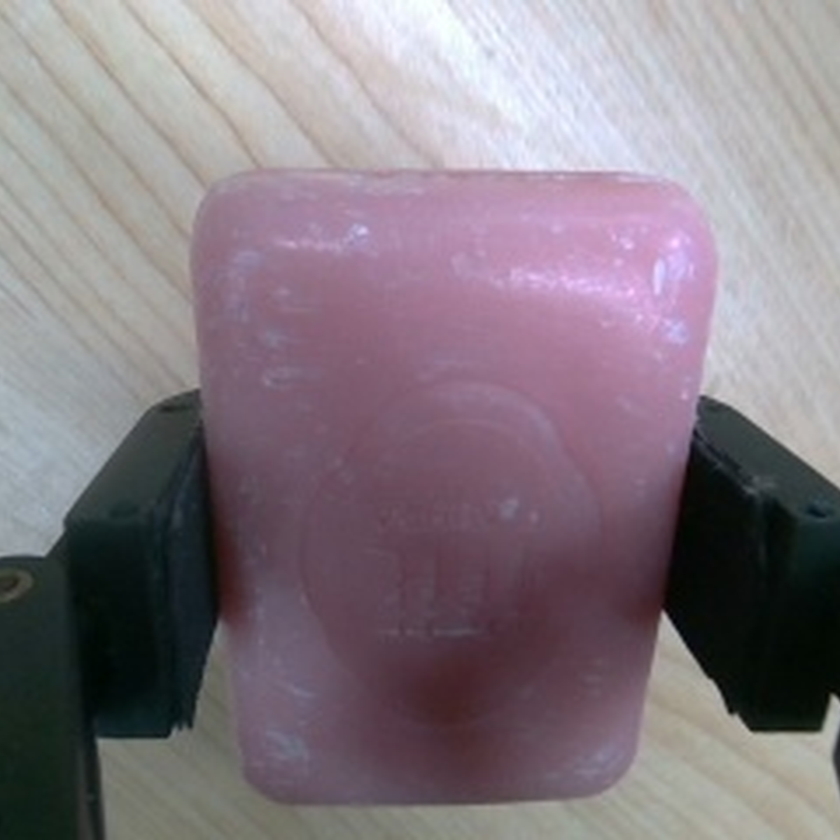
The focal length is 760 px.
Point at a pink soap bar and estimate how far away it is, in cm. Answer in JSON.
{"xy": [449, 316], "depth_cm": 6.6}
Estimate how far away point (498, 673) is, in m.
0.079
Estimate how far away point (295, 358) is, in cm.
6.8
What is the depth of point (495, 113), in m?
0.126
